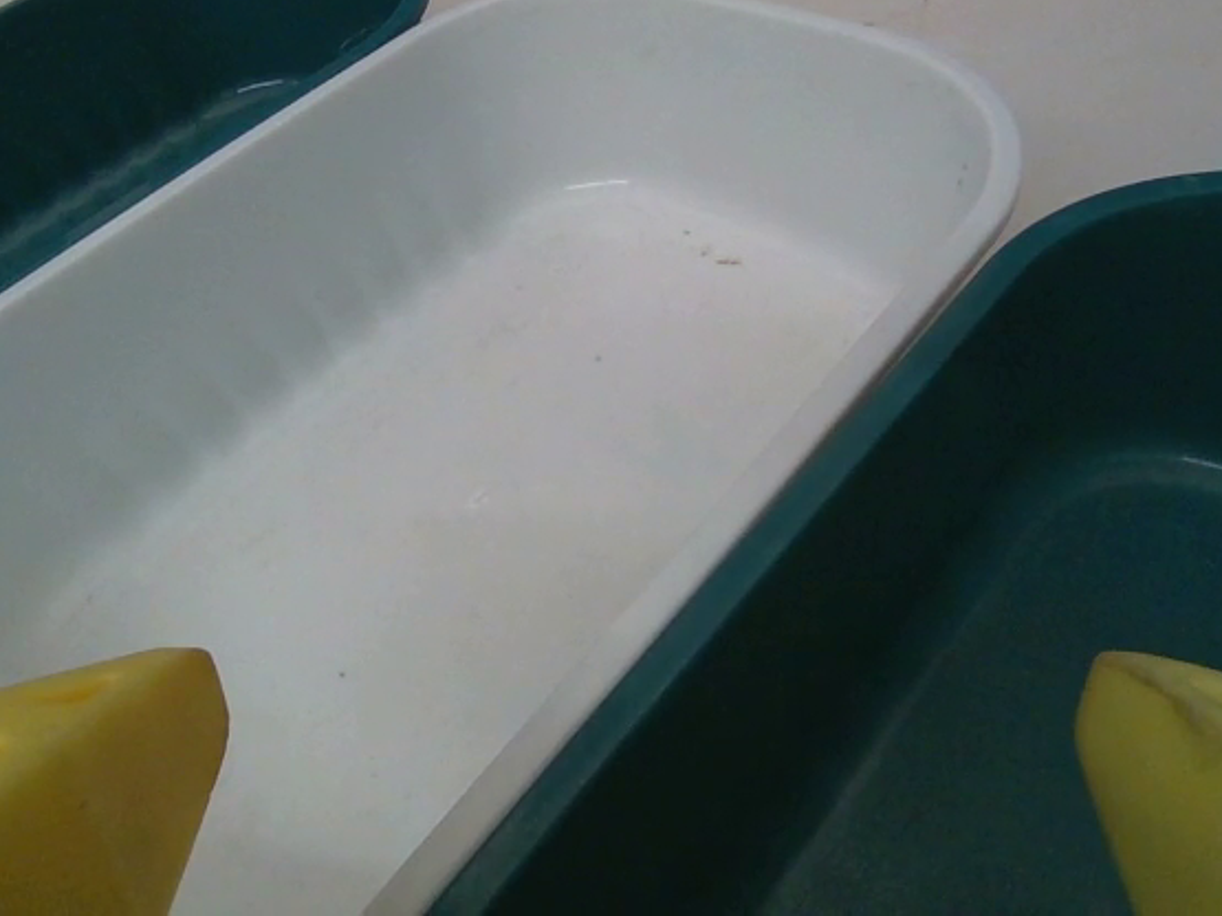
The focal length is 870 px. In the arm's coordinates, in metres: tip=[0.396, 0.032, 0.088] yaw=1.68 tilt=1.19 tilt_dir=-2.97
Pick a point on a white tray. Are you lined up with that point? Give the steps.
White tray: pixel (445, 375)
Where the gripper would land if it went straight down: (671, 747)
Gap right in the picture ~ -0.068 m
Gap up in the picture ~ 0.118 m
Picture right, in the arm's axes = (cos(yaw), sin(yaw)) = (cos(1.68), sin(1.68)) = (-0.109, 0.994)
Picture up, in the arm's axes = (-sin(yaw), cos(yaw)) = (-0.994, -0.109)
Move = gap right * picture right + gap up * picture up = -0.068 * (-0.109, 0.994) + 0.118 * (-0.994, -0.109) = (-0.110, -0.080) m
New position = tip + move = (0.396, 0.032) + (-0.110, -0.080) = (0.286, -0.048) m
Distance to move = sqrt((-0.110)**2 + (-0.080)**2) = 0.136 m
Lined up (within 0.02 m)? 0.136 >= 0.02, so no
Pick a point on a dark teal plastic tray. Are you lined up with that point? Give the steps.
Dark teal plastic tray: pixel (1099, 463)
Where the gripper would land if it went straight down: (671, 747)
Gap right in the picture ~ 0.083 m
Gap up in the picture ~ 0.069 m
Picture right, in the arm's axes = (cos(yaw), sin(yaw)) = (cos(1.68), sin(1.68)) = (-0.109, 0.994)
Picture up, in the arm's axes = (-sin(yaw), cos(yaw)) = (-0.994, -0.109)
Move = gap right * picture right + gap up * picture up = 0.083 * (-0.109, 0.994) + 0.069 * (-0.994, -0.109) = (-0.078, 0.075) m
New position = tip + move = (0.396, 0.032) + (-0.078, 0.075) = (0.318, 0.107) m
Distance to move = sqrt((-0.078)**2 + 0.075**2) = 0.108 m
Lined up (within 0.02 m)? 0.108 >= 0.02, so no
